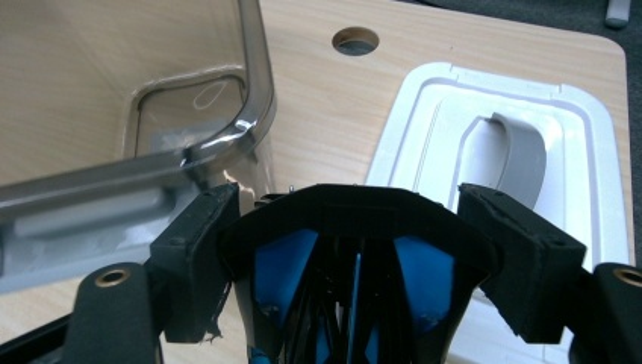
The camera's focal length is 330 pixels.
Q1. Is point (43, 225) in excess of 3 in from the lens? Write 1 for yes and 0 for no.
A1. 1

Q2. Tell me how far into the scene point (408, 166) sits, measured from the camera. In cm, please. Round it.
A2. The depth is 26 cm.

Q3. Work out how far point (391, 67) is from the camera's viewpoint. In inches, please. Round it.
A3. I'd say 13 in.

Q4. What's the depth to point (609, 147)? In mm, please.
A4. Roughly 253 mm.

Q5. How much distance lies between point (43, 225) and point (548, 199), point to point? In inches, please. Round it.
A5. They're about 12 in apart.

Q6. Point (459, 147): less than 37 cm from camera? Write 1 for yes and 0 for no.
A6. 1

